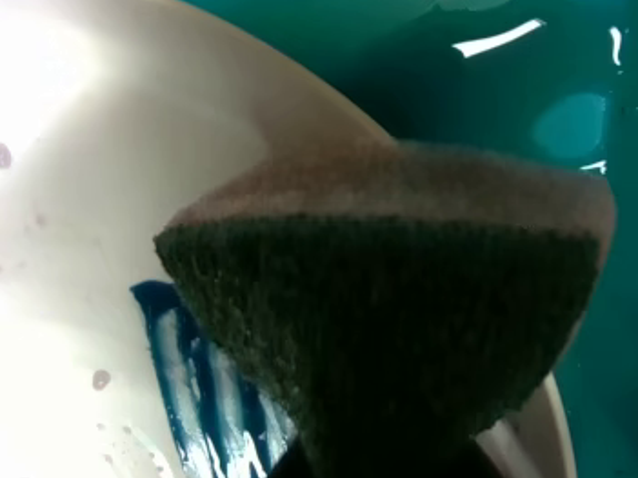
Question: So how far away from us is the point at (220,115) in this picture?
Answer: 0.097 meters

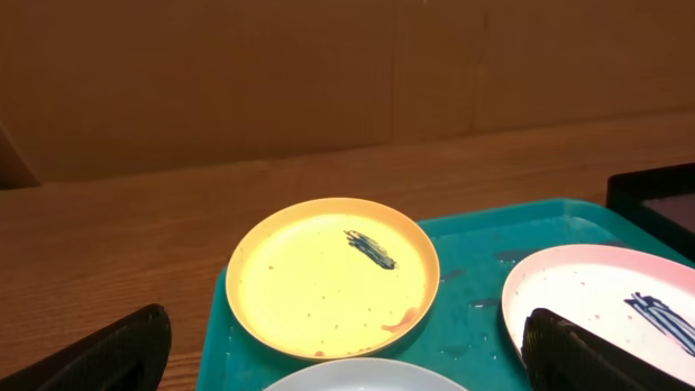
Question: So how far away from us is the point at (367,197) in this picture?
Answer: 0.478 meters

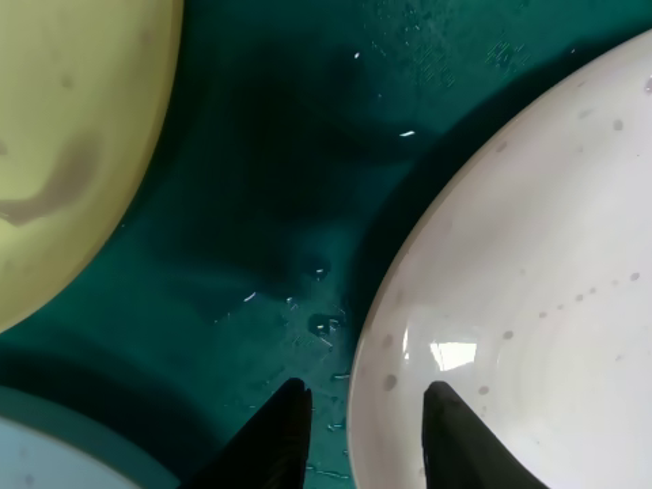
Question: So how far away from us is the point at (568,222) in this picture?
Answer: 0.104 meters

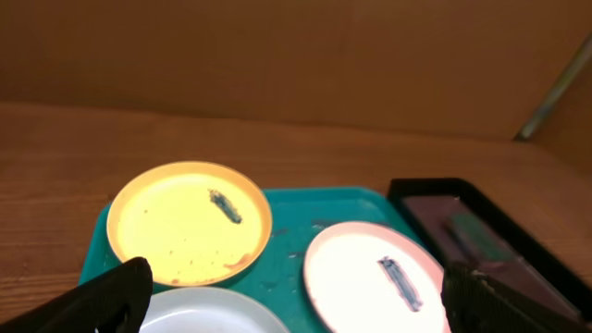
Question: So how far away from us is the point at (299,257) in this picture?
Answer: 0.379 meters

